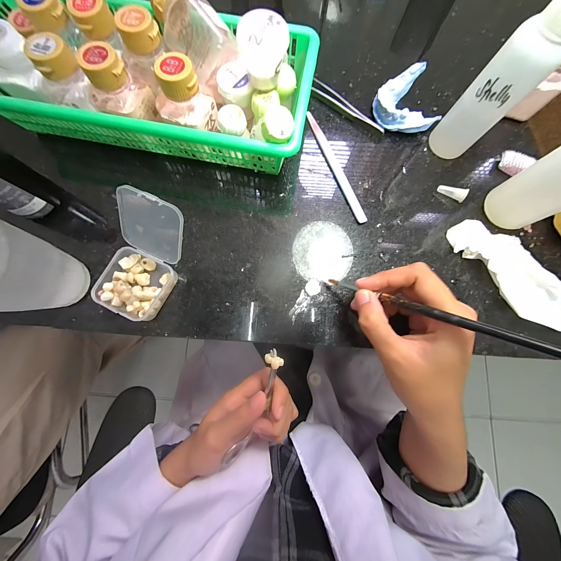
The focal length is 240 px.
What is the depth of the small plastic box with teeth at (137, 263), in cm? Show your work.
Edges: (157, 196), (126, 318)
True span ≈ 10.5 cm
Span in pixels = √((157 − 126)² + (318 − 196)²) = 126 px
Depth = focal length × true span ÷ span in pixels = 240 × 10.5 ÷ 126 = 20.0 cm
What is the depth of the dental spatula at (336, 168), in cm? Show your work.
Edges: (307, 111), (363, 223)
True span ≈ 13.1 cm
Span in pixels = √((363 − 307)² + (223 − 111)²) = 125 px
Depth = focal length × true span ÷ span in pixels = 240 × 13.1 ÷ 125 = 25.2 cm
